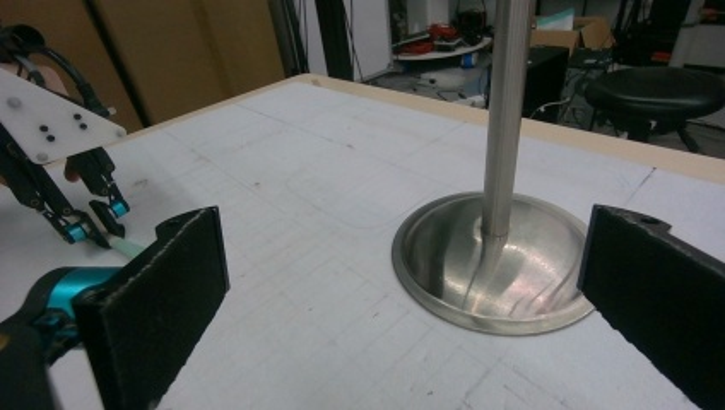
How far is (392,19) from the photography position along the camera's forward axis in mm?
2764

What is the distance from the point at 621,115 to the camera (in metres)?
0.97

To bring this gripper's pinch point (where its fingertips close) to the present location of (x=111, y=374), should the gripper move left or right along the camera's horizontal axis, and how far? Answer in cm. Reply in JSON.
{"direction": "left", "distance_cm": 4.5}

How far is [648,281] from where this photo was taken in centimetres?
7.4

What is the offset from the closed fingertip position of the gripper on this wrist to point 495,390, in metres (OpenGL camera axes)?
(0.059, -0.088, -0.075)

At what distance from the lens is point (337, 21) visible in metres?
1.31

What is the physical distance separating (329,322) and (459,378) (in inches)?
3.35

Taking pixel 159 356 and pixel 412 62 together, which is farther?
pixel 412 62

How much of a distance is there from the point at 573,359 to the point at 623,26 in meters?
2.76

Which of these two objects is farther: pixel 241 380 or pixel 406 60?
pixel 406 60

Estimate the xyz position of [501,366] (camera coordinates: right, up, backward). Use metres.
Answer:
(0.075, -0.086, -0.197)

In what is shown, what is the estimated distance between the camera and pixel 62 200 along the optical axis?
0.31 m

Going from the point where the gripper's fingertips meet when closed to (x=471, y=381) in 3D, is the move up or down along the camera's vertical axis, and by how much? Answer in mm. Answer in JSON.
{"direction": "down", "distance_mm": 86}

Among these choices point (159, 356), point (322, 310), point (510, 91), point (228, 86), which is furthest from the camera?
point (228, 86)

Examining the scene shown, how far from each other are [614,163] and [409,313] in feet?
0.84

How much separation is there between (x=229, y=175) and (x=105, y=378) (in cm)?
39.5

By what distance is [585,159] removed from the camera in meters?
0.35

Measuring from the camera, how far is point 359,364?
0.687 feet

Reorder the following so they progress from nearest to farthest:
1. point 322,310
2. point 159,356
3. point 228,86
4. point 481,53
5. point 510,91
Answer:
point 159,356, point 510,91, point 322,310, point 228,86, point 481,53

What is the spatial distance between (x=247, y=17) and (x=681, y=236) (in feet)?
6.43

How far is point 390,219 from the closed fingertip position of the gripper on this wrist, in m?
0.21

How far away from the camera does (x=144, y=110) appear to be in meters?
1.73

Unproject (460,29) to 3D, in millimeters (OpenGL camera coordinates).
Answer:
(745, 1318, -2790)

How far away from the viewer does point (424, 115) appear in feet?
1.63

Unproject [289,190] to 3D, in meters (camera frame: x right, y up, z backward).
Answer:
(-0.074, 0.014, -0.380)

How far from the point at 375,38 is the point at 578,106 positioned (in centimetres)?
153.9
